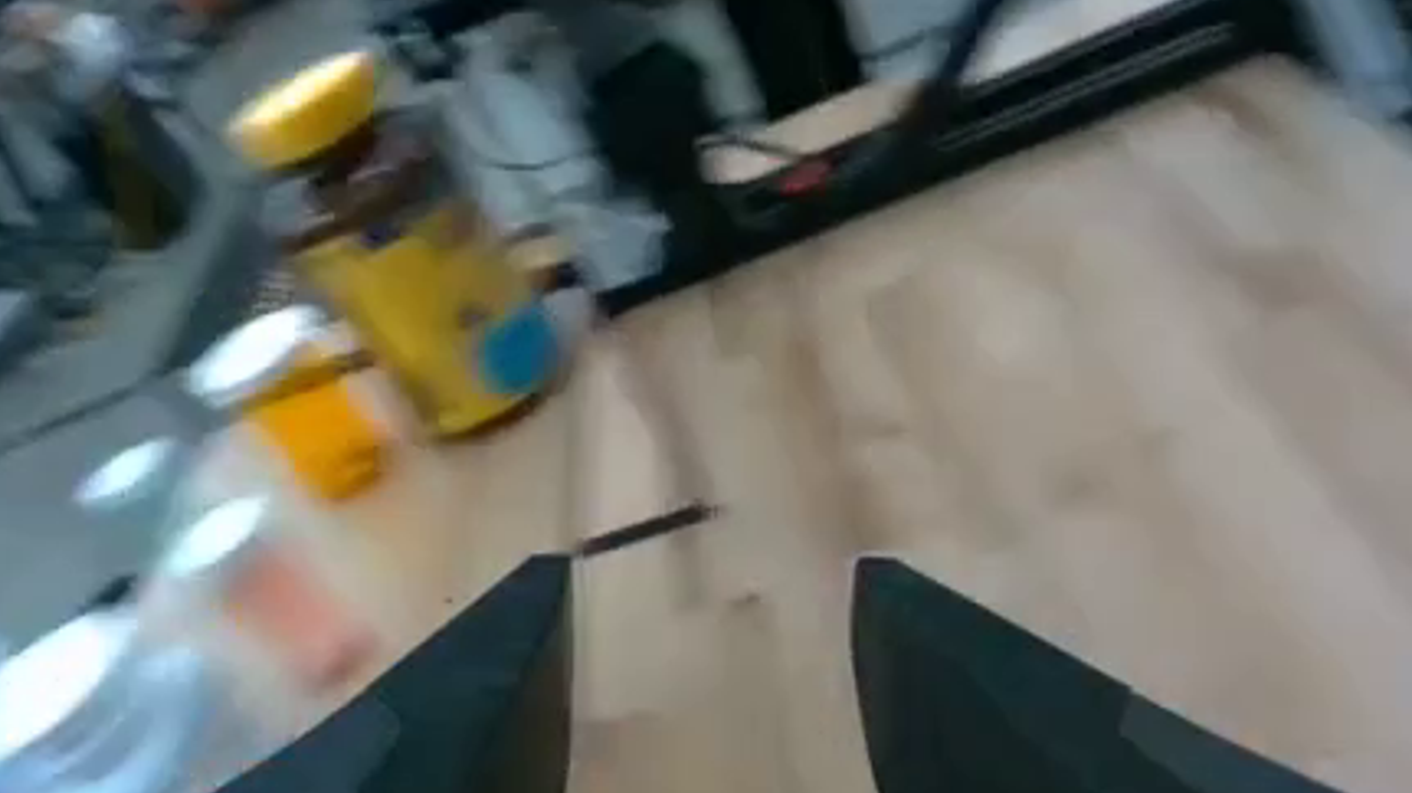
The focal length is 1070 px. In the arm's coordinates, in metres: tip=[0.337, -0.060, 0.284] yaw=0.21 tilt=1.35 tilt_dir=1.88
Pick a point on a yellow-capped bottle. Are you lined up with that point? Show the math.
Yellow-capped bottle: at (394, 309)
Spot straight below the gripper: below the picture
Error right in the picture ≈ -0.119 m
Error up in the picture ≈ 0.242 m
Picture right, in the arm's axes = (cos(yaw), sin(yaw)) = (cos(0.21), sin(0.21)) = (0.978, 0.208)
Picture up, in the arm's axes = (-sin(yaw), cos(yaw)) = (-0.208, 0.978)
Move = error right × picture right + error up × picture up = -0.119 × (0.978, 0.208) + 0.242 × (-0.208, 0.978) = (-0.167, 0.212) m
New position = tip + move = (0.337, -0.060) + (-0.167, 0.212) = (0.170, 0.152) m
Distance to move = √((-0.167)² + 0.212²) = 0.270 m
Lined up (within 0.02 m)? 0.270 ≥ 0.02, so no
